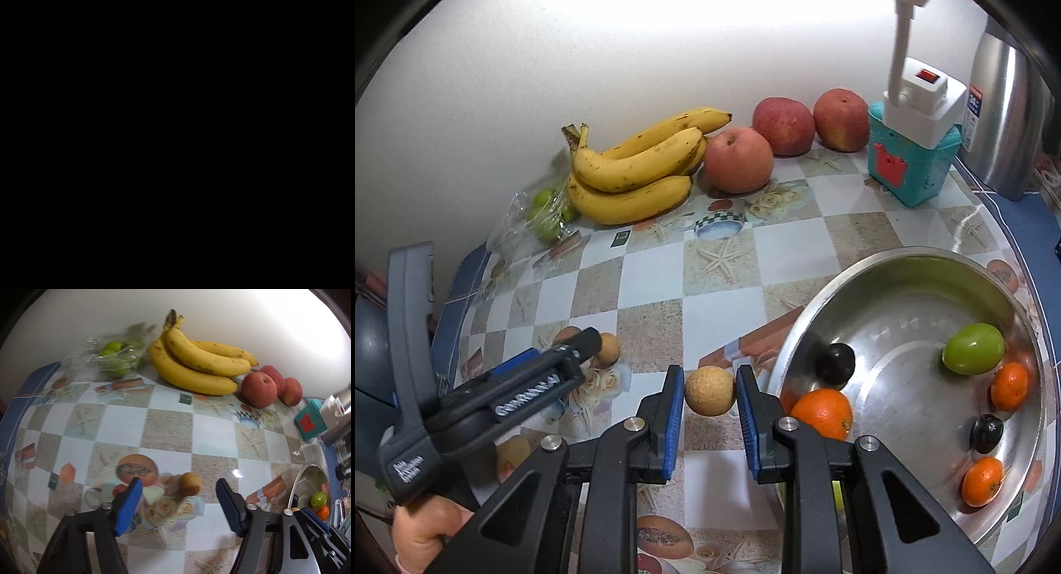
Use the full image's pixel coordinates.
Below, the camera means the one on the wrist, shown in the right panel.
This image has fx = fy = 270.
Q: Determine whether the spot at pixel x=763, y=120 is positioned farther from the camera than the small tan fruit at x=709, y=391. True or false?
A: True
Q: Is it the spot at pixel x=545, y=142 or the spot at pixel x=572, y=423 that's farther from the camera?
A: The spot at pixel x=545, y=142
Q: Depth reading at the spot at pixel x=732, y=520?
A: Approximately 14.1 centimetres
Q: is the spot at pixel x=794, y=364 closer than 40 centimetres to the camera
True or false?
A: True
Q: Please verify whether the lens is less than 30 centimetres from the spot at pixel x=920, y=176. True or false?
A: True
